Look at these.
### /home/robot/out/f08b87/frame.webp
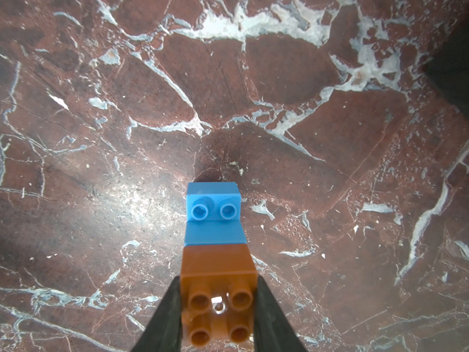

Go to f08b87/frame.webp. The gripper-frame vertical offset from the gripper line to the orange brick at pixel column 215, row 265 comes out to 0.8 inches up.
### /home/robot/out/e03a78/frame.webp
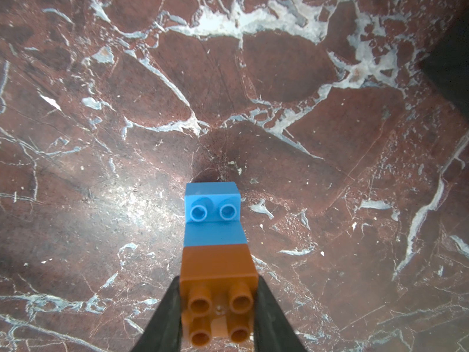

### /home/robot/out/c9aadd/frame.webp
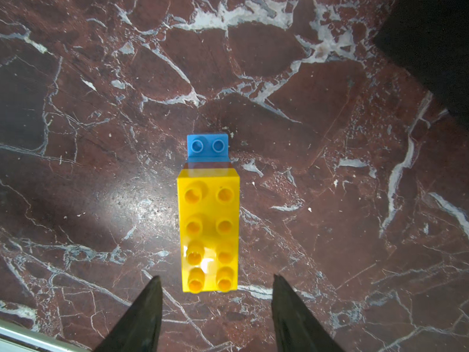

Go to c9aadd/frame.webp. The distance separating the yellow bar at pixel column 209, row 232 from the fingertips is 0.9 inches.
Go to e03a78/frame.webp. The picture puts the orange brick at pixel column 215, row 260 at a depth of 3.3 inches.
